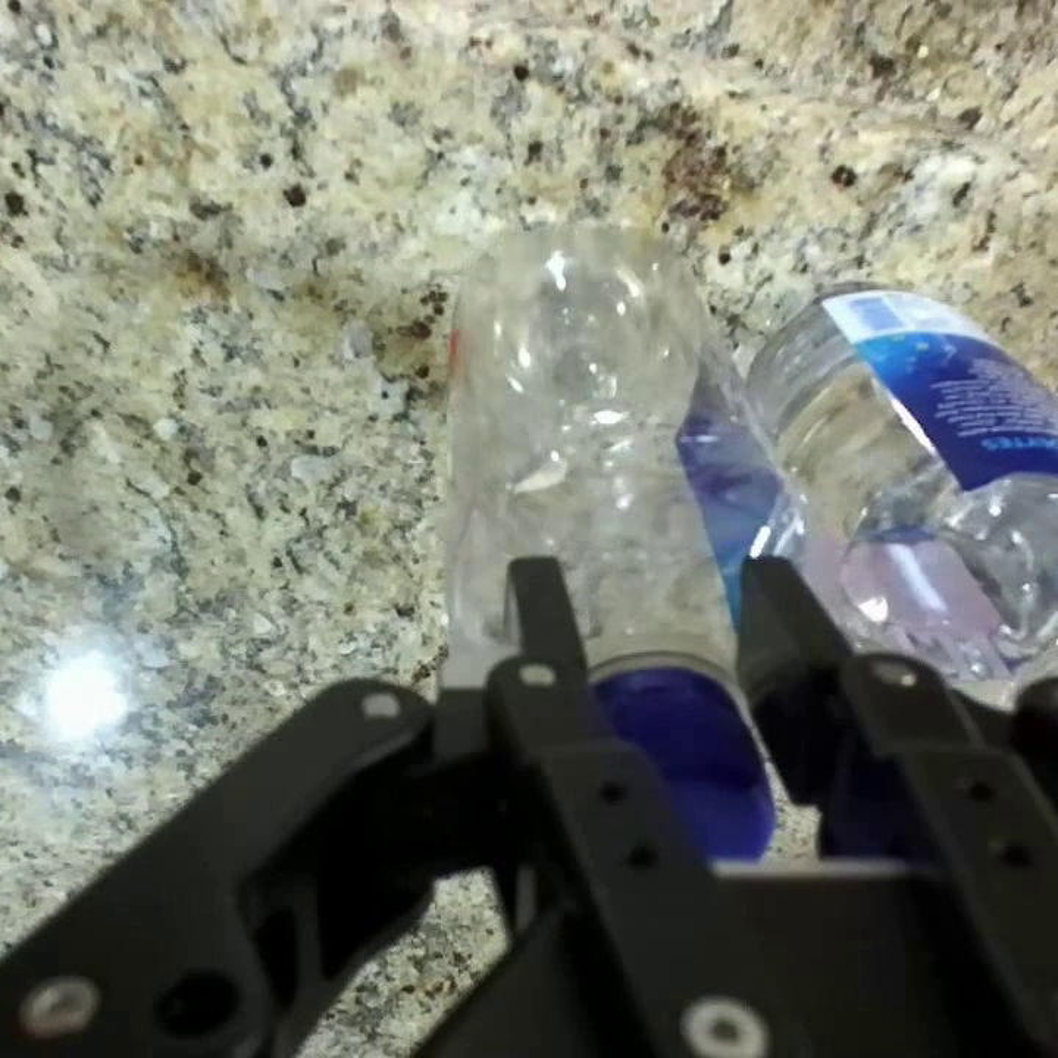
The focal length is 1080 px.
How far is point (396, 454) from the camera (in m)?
0.35
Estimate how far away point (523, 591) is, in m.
0.15
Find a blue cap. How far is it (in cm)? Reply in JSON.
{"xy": [670, 707], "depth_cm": 14.5}
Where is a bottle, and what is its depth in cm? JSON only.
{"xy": [612, 468], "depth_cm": 18.0}
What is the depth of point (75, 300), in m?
0.32
